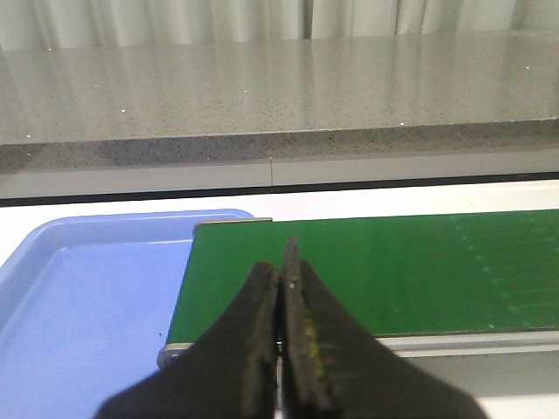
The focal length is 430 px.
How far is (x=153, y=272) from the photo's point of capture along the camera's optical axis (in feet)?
1.545

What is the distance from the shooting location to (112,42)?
1.050m

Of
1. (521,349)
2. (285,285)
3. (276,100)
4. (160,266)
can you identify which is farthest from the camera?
(276,100)

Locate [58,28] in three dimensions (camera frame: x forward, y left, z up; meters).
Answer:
(1.027, 0.528, 0.385)

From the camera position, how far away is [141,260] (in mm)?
491

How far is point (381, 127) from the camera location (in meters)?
0.565

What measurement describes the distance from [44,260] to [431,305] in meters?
0.415

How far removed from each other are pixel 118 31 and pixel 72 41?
116mm

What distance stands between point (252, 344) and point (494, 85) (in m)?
0.739

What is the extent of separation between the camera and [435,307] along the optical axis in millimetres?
324

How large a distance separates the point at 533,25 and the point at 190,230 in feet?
3.489

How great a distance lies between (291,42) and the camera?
105.7cm

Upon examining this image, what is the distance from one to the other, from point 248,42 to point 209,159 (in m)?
0.582

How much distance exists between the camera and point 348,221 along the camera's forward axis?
0.428 metres

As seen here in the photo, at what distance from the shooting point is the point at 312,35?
1.078 meters

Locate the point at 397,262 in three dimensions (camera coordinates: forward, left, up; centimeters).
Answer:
(37.1, -10.2, -6.3)

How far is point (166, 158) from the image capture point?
580 mm

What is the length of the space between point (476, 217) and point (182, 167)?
1.216 ft

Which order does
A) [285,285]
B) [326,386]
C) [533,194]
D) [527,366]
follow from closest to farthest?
[326,386]
[285,285]
[527,366]
[533,194]

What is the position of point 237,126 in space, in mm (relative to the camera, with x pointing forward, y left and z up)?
(587, 59, 88)

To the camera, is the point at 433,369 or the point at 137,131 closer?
the point at 433,369

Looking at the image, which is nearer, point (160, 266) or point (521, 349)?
point (521, 349)

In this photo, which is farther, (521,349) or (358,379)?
(521,349)
